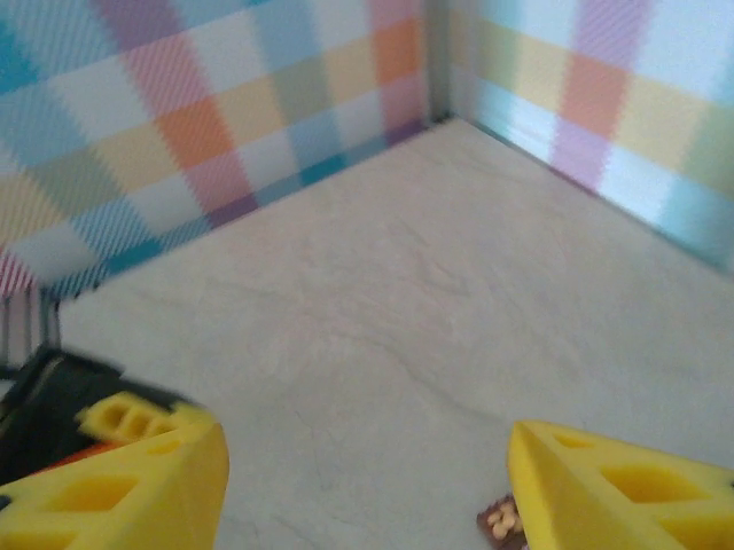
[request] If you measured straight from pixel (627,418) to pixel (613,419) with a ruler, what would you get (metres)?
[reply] As the crow flies, pixel (627,418) to pixel (613,419) is 0.013 m.
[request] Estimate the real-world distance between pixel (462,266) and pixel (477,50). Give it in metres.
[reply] The direct distance between pixel (462,266) and pixel (477,50) works out to 0.366 m.
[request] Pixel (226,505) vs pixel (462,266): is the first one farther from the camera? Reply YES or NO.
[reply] NO
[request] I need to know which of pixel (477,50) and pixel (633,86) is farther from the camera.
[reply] Given pixel (477,50) and pixel (633,86), the farther one from the lens is pixel (477,50).
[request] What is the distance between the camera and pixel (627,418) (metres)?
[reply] The estimated depth of pixel (627,418) from the camera is 0.410 m.
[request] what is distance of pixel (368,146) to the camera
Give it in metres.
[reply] In this image, the depth of pixel (368,146) is roughly 0.825 m.
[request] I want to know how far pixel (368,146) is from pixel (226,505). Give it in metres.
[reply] Pixel (226,505) lies at a distance from pixel (368,146) of about 0.625 m.
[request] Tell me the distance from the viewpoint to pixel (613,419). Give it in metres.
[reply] The scene depth at pixel (613,419) is 0.412 m.
